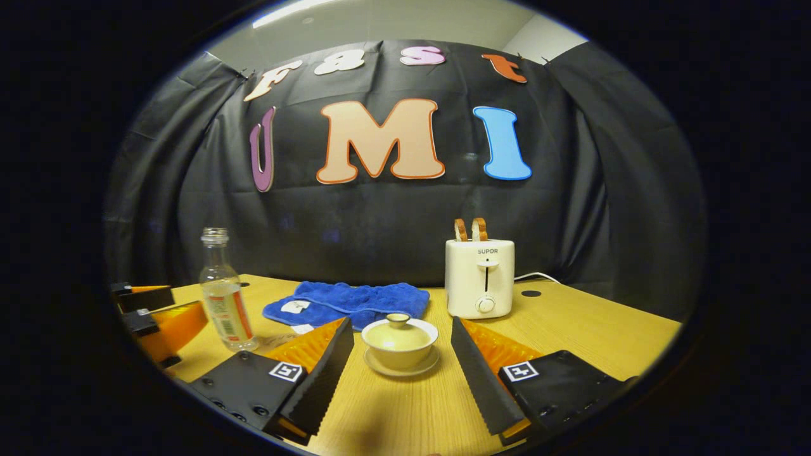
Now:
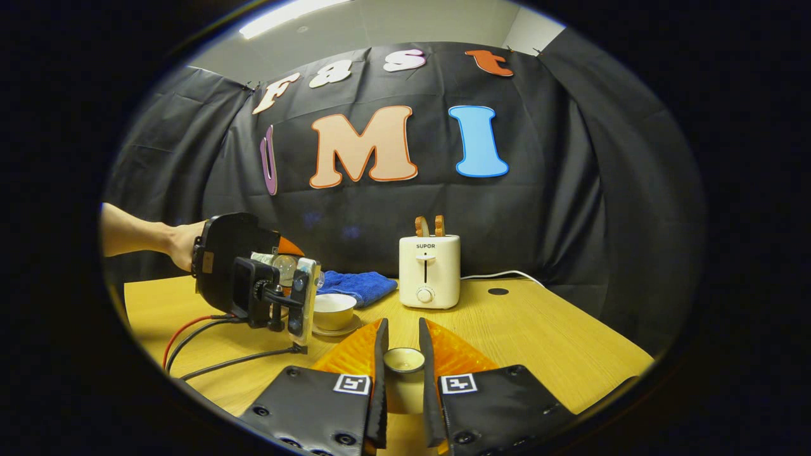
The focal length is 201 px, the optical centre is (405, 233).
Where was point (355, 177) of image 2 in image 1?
[373, 172]
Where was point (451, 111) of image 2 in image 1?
[475, 111]
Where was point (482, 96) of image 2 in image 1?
[503, 99]
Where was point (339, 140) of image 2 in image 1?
[355, 129]
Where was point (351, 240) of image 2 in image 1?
[366, 245]
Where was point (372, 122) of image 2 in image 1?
[394, 113]
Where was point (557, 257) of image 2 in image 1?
[572, 257]
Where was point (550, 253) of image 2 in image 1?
[566, 253]
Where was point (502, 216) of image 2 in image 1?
[527, 219]
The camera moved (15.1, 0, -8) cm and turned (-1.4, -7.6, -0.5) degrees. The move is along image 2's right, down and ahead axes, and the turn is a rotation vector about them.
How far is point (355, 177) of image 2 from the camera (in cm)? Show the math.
Same point in image 1: (373, 172)
Lens distortion: too large to triangulate
Depth by eye ≈ 63.6 cm
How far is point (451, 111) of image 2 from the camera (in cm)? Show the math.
Same point in image 1: (475, 111)
Lens distortion: too large to triangulate
Depth by eye ≈ 56.7 cm
